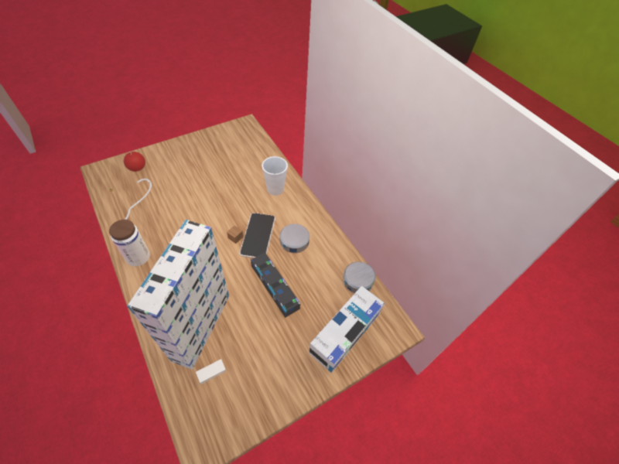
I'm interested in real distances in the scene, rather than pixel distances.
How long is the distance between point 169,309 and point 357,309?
1.437 ft

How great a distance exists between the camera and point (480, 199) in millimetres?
938

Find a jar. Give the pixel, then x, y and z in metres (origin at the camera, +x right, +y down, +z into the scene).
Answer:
(129, 242), at (-0.446, 0.026, 0.933)

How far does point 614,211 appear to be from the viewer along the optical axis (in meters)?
2.267

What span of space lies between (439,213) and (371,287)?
1.016 feet

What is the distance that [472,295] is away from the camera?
3.634 feet

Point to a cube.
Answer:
(234, 234)

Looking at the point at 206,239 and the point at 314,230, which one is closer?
the point at 206,239

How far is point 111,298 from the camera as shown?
1.771 m

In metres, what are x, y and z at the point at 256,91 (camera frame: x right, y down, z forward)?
(-0.392, -1.039, 2.786)

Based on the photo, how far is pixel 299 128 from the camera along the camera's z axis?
100.93 inches

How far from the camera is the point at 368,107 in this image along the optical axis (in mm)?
1189

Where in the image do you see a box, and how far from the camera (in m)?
[275,284], 0.968 m

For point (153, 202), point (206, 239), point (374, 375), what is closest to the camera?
point (206, 239)

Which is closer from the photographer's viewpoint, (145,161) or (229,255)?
(229,255)

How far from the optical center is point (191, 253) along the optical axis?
699 millimetres

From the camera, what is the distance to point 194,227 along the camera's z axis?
28.89 inches

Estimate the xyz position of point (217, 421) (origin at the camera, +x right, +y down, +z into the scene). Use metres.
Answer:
(-0.197, 0.409, 0.810)

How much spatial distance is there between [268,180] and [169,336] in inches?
22.67

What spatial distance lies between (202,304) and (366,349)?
407 millimetres
